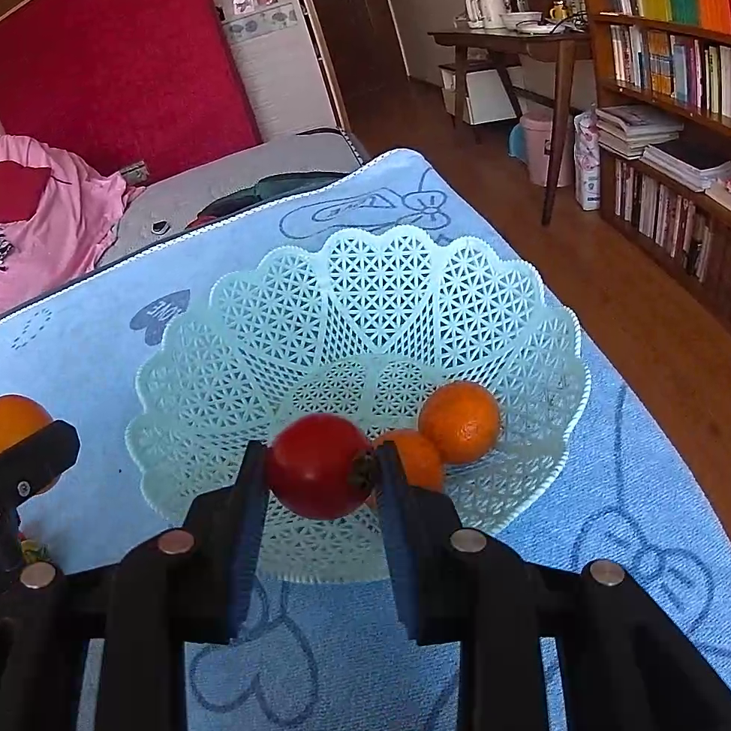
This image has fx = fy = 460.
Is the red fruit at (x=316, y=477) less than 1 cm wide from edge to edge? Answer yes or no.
No
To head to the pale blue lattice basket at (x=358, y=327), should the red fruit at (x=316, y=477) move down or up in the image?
Up
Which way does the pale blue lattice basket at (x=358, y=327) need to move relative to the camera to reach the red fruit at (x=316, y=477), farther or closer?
Closer
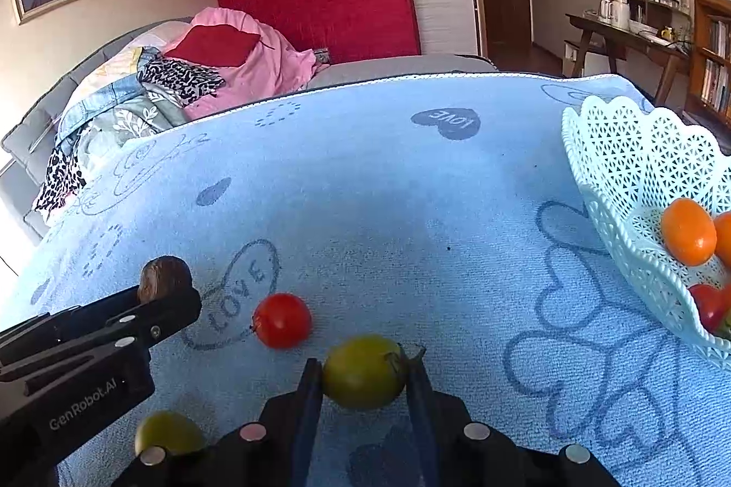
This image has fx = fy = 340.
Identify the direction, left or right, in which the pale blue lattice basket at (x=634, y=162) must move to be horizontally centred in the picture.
Left
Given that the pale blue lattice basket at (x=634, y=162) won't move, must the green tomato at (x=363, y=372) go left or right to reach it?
Right
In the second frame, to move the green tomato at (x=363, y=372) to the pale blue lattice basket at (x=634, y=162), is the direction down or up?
Up
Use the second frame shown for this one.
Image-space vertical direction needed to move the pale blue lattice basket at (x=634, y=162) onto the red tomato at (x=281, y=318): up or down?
Down
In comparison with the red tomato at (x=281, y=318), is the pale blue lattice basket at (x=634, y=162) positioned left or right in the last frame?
Right
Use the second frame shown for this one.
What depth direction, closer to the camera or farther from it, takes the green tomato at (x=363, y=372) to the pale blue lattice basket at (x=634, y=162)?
Farther
